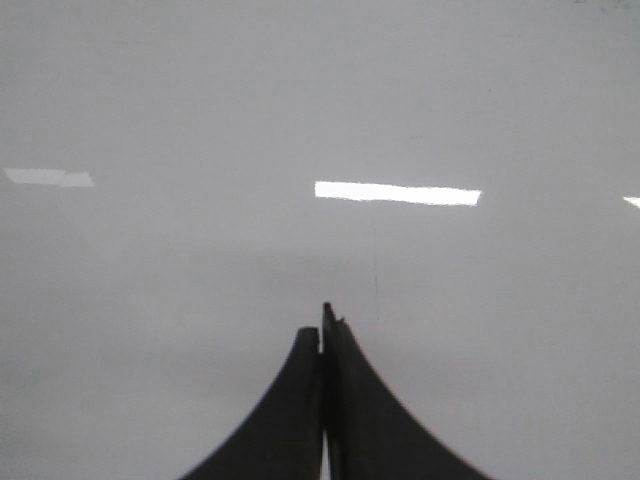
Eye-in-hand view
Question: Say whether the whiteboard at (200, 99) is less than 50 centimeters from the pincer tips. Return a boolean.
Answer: True

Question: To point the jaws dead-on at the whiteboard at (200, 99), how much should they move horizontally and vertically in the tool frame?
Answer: Left by 8.0 centimeters; up by 3.7 centimeters

